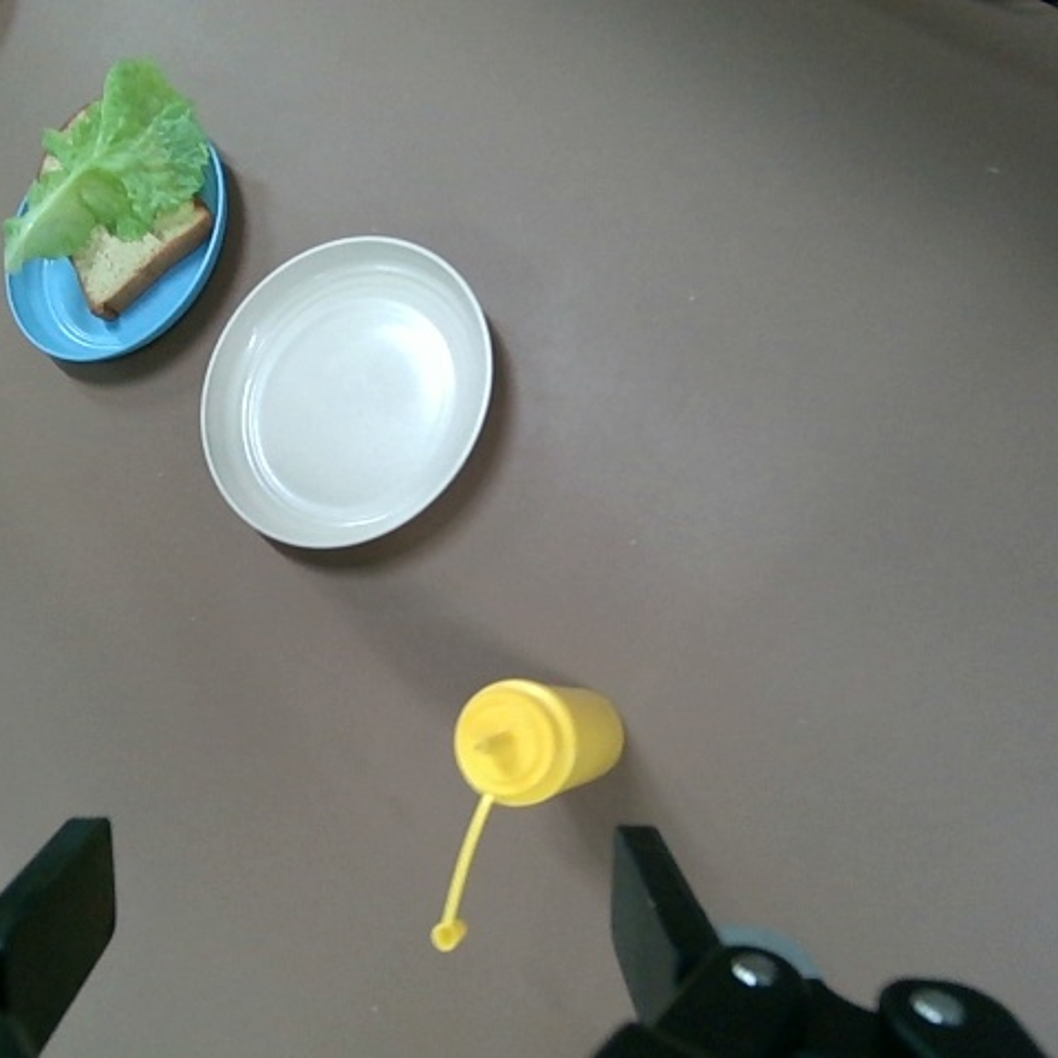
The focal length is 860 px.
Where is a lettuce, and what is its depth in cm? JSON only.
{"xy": [135, 155], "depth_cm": 58.5}
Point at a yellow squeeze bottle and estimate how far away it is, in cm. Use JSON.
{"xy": [532, 739], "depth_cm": 31.3}
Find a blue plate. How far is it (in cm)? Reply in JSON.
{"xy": [56, 320], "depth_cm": 63.7}
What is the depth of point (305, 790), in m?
0.506
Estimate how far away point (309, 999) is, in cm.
48.1
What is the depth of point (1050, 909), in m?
0.364
